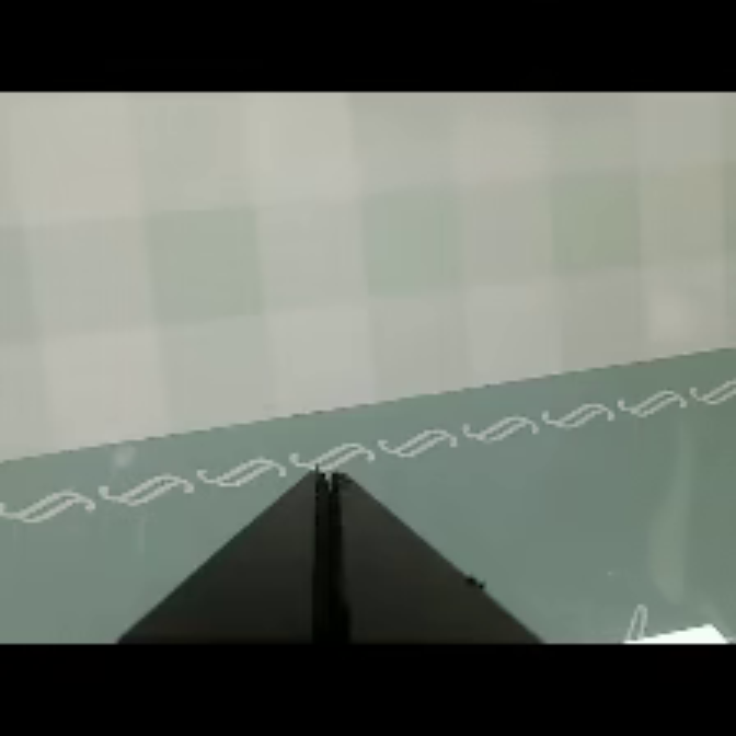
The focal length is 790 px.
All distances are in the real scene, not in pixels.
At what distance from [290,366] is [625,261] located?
0.476 ft

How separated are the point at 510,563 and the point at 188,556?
131 millimetres

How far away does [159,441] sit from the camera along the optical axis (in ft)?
0.934

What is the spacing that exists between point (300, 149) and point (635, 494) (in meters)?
0.199

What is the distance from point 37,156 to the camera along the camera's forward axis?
0.265 meters

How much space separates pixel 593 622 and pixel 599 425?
86 mm

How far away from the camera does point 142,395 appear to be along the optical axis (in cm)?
28.2

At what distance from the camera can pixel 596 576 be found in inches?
13.23

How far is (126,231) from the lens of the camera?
10.80 inches

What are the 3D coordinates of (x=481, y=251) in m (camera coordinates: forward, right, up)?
(0.307, 0.054, 0.050)

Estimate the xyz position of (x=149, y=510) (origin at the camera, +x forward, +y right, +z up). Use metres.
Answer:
(0.286, -0.070, -0.047)

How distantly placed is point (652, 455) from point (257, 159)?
0.204 meters

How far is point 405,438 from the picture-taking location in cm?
30.8

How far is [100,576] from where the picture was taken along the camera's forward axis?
284mm

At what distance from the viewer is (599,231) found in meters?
0.319

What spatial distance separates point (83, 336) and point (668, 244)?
235mm

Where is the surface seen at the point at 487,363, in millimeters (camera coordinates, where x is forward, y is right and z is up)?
(313, 57, 7)

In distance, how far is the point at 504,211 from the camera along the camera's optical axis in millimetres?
308
